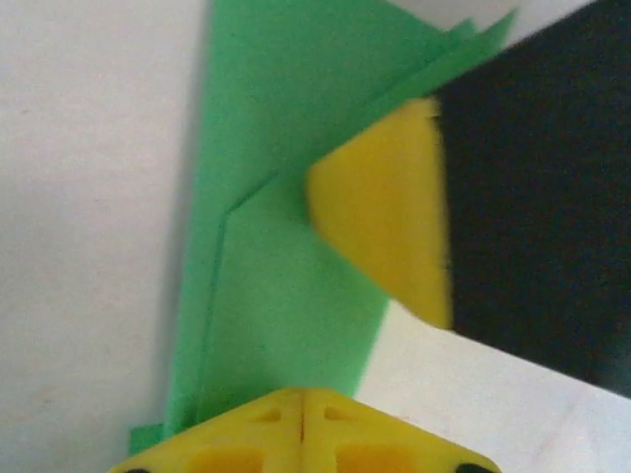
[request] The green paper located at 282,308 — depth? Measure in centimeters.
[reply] 10.5 centimeters
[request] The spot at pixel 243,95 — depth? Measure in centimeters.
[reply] 10.1 centimeters
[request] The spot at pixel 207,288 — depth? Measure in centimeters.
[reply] 9.6 centimeters
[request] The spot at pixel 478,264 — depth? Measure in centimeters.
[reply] 7.2 centimeters
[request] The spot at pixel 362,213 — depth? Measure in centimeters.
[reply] 8.7 centimeters
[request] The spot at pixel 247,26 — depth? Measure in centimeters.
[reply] 10.1 centimeters
